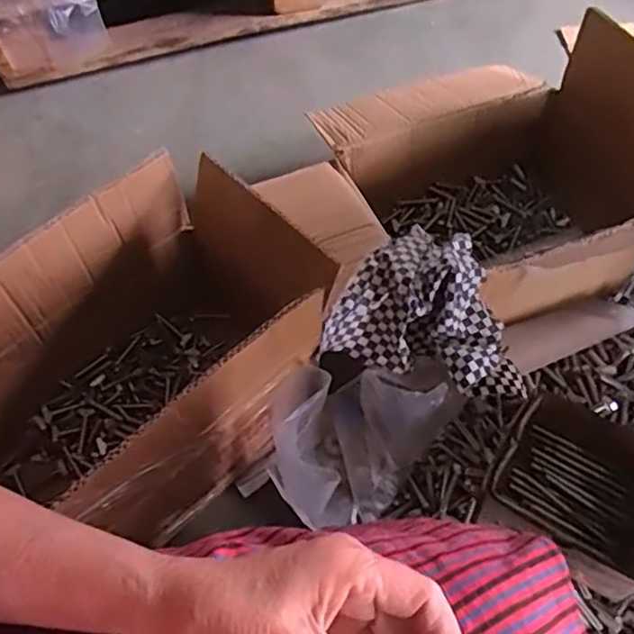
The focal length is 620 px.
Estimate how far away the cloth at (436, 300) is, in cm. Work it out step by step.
Opposite edges: (321, 327), (502, 326)
True size ≈ 19.5 cm
Size in pixels = √((502 − 321)² + (327 − 326)²) = 181 px
Depth = focal length × true size ÷ size in pixels = 620 × 19.5 ÷ 181 = 66.8 cm
